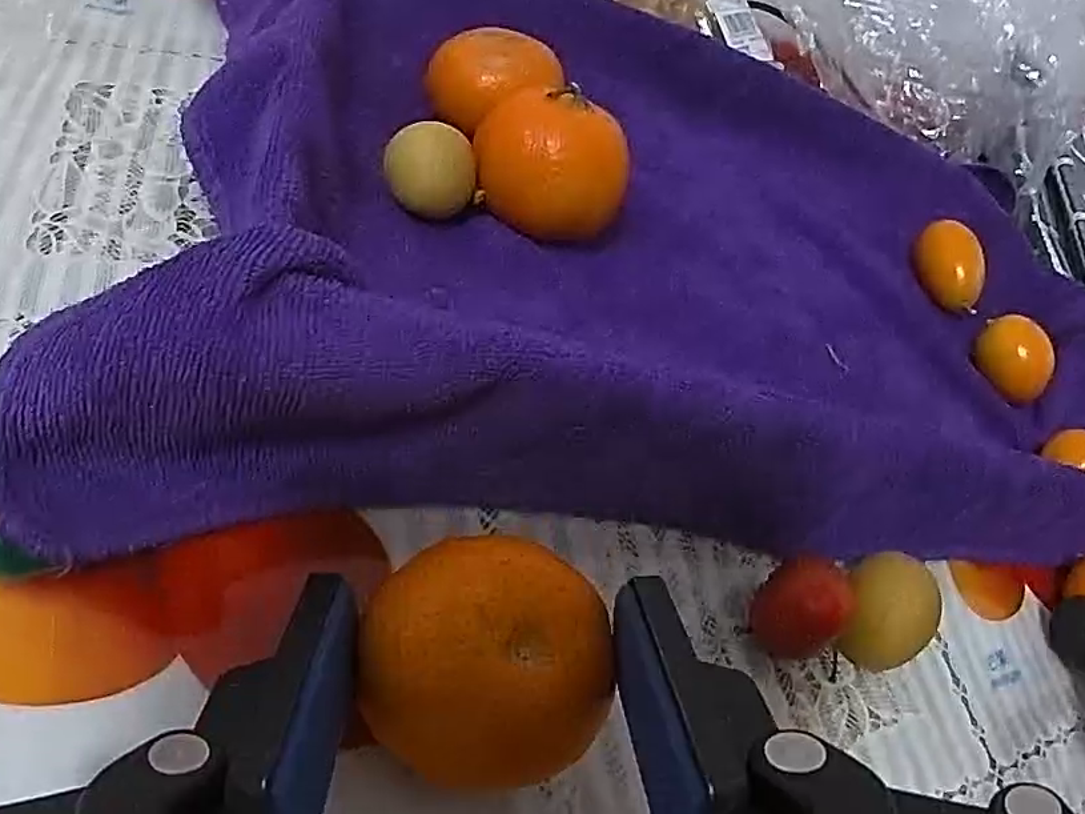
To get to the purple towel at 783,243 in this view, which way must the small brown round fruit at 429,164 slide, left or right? right
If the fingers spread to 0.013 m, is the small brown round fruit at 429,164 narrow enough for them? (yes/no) no
